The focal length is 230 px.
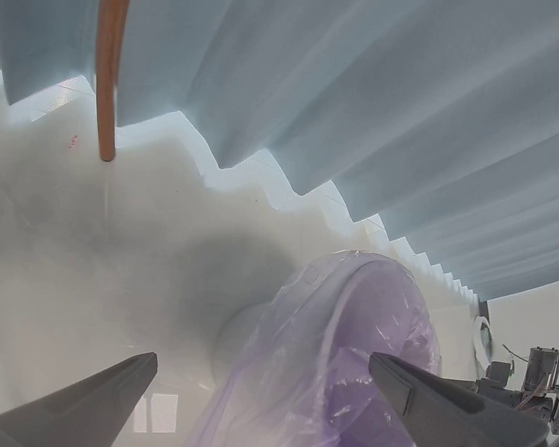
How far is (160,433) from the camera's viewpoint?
0.206m

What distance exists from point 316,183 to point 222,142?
0.207 m

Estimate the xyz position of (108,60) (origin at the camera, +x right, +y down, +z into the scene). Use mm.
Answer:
(-161, -166, 161)

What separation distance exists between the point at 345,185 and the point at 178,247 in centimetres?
42.6

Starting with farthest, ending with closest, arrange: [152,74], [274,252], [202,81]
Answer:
[274,252]
[202,81]
[152,74]

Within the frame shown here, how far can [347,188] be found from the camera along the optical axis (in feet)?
1.880

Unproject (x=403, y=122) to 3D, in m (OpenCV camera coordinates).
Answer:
(0.183, -0.151, 0.305)

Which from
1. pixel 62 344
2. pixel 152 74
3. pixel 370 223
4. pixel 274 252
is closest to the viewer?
pixel 62 344

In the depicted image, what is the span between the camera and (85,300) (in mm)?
225

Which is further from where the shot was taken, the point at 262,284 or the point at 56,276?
the point at 262,284

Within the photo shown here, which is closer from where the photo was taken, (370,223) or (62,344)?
(62,344)

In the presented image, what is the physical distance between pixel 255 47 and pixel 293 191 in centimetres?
33.1

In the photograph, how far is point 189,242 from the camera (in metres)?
0.350

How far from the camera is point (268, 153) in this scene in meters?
0.536

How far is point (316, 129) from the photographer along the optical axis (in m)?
0.399

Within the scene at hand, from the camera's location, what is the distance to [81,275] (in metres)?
0.233

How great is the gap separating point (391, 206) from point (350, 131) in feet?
0.819

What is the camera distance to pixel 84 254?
245 mm

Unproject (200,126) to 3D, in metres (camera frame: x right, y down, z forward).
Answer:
(-0.142, -0.182, 0.393)

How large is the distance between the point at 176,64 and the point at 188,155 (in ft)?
0.555

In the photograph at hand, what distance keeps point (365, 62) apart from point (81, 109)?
1.595 ft

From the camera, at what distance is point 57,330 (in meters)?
0.186

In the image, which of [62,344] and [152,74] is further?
[152,74]
